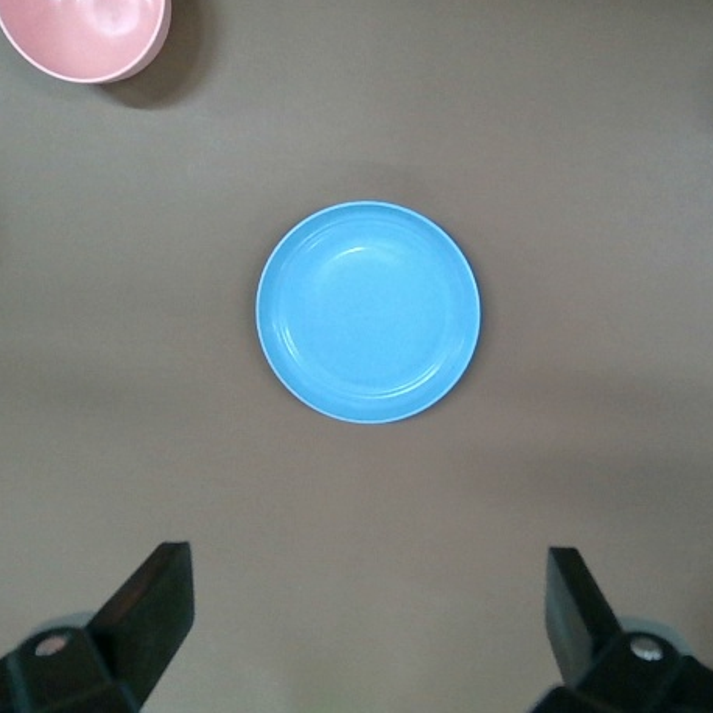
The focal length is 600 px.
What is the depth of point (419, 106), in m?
0.522
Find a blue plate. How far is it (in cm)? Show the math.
Location: (366, 313)
Opposite edges: (256, 312), (481, 312)
Apparent span = 481 - 256 = 225 px
Real span ≈ 20.1 cm
Depth = focal length × real span / apparent span = 600 × 20.1 / 225 = 53.6 cm
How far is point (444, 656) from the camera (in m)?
0.623
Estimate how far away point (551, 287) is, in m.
0.549
